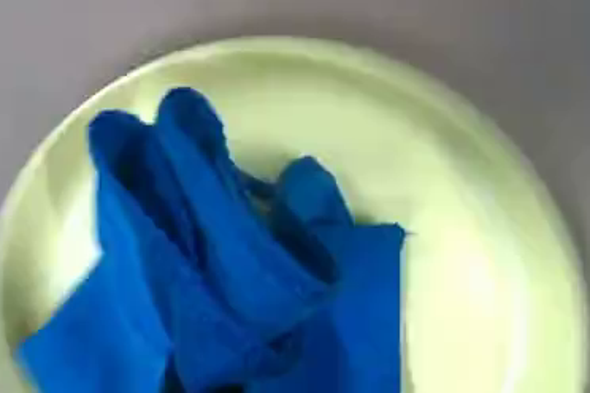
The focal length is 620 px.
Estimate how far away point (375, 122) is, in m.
0.19
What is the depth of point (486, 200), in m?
0.18
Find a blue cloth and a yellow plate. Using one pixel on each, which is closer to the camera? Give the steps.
Blue cloth: at (246, 276), depth ≈ 14.1 cm
Yellow plate: at (492, 282), depth ≈ 18.6 cm
Depths: 14.1 < 18.6
Answer: blue cloth
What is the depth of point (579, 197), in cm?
18.9
